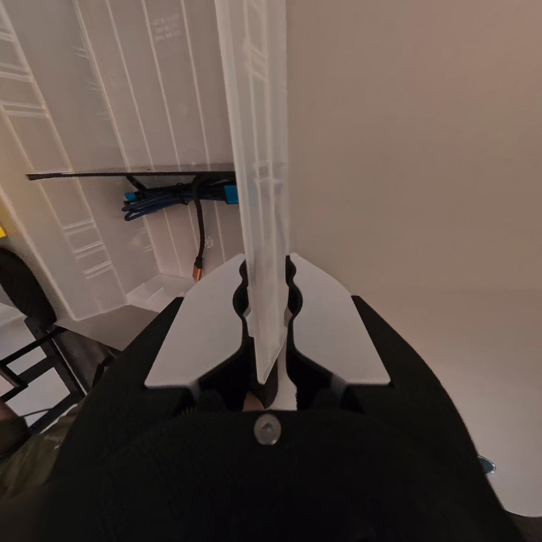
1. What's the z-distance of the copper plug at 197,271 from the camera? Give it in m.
0.261 m, roughly.
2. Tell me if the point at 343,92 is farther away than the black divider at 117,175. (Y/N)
N
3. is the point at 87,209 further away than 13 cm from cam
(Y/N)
Y
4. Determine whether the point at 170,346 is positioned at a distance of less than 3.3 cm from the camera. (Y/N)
N
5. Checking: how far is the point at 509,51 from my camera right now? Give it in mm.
Approximately 117 mm.
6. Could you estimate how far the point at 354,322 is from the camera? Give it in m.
It's about 0.083 m away.
